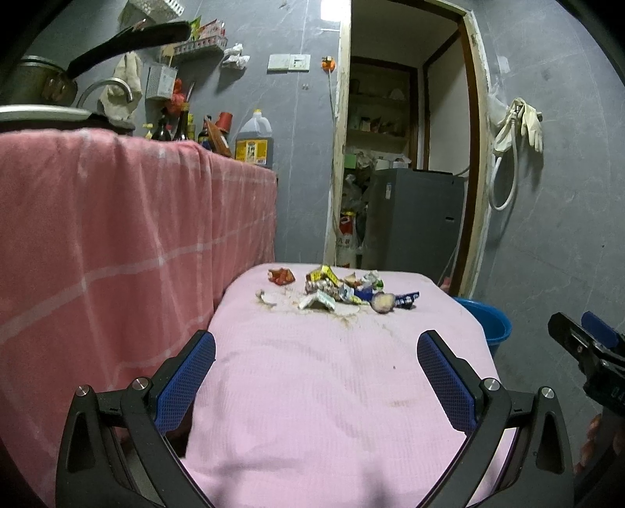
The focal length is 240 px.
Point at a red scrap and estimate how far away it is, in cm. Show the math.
Pixel: (280, 275)
Edge pixels: (268, 278), (293, 275)
Span in the image = √((293 - 268)² + (278 - 275)²) = 25 px
Actual span ≈ 5.3 cm
Depth = focal length · actual span / span in the image = 240 · 5.3 / 25 = 50.9 cm
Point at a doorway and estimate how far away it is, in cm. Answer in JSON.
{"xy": [406, 156], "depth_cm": 199.5}
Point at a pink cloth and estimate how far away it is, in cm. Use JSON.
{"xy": [320, 390], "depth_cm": 22.8}
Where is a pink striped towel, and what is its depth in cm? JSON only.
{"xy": [116, 234], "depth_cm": 15.2}
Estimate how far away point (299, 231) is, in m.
0.956
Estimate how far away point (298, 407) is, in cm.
20.5
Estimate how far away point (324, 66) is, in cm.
73.1
